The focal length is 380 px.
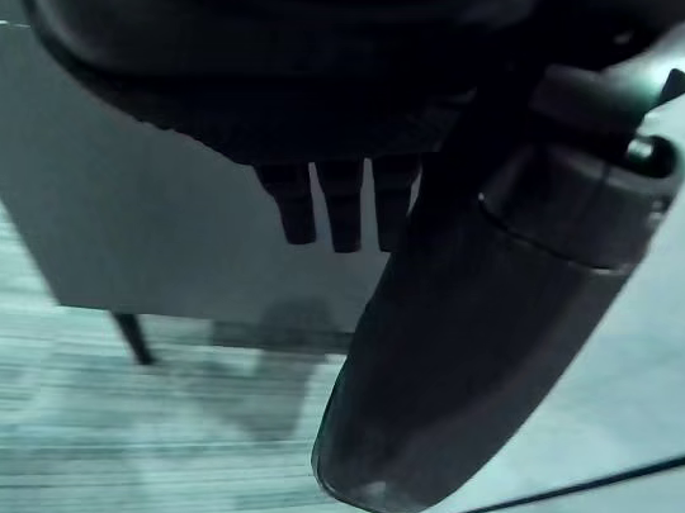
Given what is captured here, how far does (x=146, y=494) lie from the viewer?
1.949 ft

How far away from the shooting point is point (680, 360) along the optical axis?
197 millimetres

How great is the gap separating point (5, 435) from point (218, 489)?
1.011 feet

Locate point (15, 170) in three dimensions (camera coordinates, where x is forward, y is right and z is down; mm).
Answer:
(359, -277, -73)

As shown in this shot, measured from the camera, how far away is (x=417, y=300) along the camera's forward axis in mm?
65

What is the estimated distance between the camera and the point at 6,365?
632 mm

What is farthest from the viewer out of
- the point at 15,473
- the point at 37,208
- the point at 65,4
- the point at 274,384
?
the point at 274,384

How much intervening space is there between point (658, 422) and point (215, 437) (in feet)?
2.125

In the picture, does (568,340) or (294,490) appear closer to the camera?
(568,340)

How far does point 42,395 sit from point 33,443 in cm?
7.0

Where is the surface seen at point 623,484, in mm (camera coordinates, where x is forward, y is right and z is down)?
(215, 174, 142)

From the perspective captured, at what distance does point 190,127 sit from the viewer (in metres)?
0.068

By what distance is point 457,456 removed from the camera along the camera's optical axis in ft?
0.252

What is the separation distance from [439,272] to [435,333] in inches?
0.44

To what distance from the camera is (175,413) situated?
26.36 inches

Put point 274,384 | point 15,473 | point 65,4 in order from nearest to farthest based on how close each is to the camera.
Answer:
1. point 65,4
2. point 15,473
3. point 274,384

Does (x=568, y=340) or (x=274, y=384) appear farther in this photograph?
(x=274, y=384)

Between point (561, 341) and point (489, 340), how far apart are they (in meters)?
0.013

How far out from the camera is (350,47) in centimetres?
5.2

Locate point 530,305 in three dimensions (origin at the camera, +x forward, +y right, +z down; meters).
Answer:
(0.060, 0.031, 0.008)

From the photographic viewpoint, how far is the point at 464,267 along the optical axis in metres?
0.060

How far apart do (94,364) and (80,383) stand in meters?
0.034

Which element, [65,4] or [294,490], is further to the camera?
[294,490]
